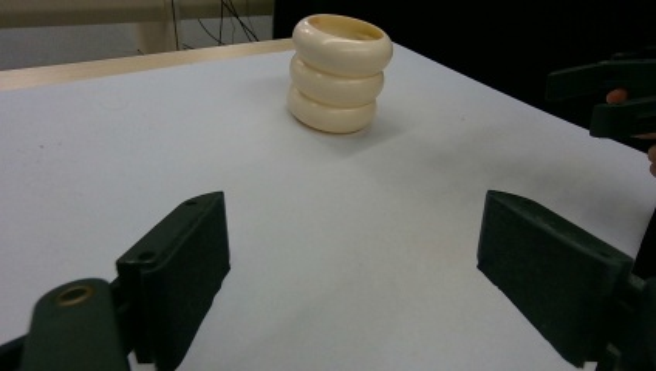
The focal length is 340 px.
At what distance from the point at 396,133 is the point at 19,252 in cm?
35.2

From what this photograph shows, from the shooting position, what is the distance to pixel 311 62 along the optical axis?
33.0 centimetres

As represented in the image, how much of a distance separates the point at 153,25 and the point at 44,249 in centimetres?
197.0

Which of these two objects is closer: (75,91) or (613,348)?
(613,348)

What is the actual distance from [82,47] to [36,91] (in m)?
2.213

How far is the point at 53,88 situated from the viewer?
350 mm

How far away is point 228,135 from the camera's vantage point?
0.342 meters

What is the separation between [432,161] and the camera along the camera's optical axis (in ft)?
1.207

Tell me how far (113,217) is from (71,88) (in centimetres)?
20.8

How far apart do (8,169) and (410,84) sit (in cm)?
48.3

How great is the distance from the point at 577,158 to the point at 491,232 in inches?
17.18

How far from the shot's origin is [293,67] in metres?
0.352

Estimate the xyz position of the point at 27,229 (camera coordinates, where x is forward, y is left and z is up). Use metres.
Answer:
(0.222, 0.200, -0.029)

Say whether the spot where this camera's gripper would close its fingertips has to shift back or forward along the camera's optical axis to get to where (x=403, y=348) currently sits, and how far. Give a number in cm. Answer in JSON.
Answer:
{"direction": "forward", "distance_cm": 9.1}

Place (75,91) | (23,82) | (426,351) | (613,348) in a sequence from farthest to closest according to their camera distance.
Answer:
(23,82) → (75,91) → (426,351) → (613,348)

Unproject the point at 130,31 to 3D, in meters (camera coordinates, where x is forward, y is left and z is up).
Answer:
(2.155, 1.277, 0.999)

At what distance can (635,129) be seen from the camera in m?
0.215

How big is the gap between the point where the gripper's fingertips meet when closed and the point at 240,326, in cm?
12.9

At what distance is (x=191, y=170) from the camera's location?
29.2 centimetres

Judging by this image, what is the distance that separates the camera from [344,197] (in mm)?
300

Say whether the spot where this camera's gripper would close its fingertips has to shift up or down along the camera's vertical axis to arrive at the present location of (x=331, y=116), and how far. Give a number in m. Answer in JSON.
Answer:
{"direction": "up", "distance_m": 0.080}

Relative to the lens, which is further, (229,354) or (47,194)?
(47,194)

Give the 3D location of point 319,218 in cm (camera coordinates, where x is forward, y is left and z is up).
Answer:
(27.6, 0.7, -2.7)

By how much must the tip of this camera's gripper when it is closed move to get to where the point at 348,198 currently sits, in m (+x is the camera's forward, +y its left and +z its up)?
(0.187, -0.009, -0.004)

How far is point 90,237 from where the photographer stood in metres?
0.225

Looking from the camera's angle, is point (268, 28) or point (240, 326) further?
point (268, 28)

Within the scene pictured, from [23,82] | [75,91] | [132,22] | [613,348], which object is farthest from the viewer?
[132,22]
